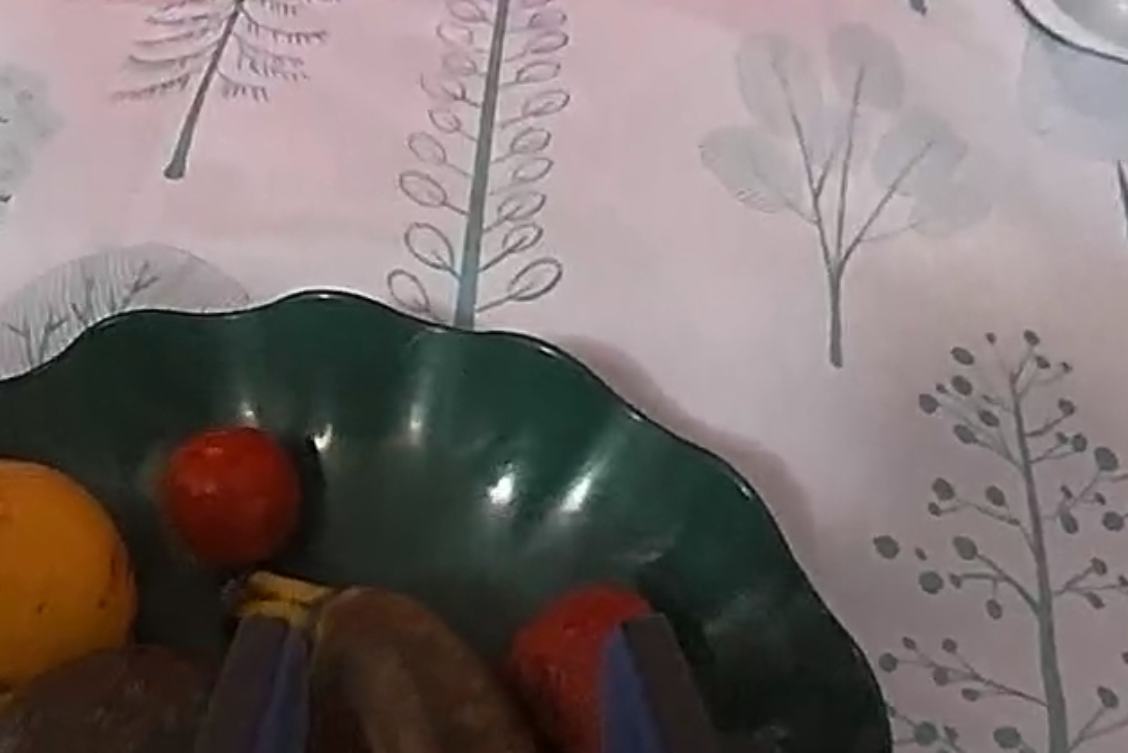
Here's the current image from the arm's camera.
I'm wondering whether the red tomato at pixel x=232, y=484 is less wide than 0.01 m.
no
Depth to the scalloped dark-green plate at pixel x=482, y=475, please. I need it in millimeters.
222 mm
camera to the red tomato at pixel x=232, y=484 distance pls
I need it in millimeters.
214 mm
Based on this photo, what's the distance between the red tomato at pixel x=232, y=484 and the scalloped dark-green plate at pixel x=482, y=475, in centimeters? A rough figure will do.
5 cm
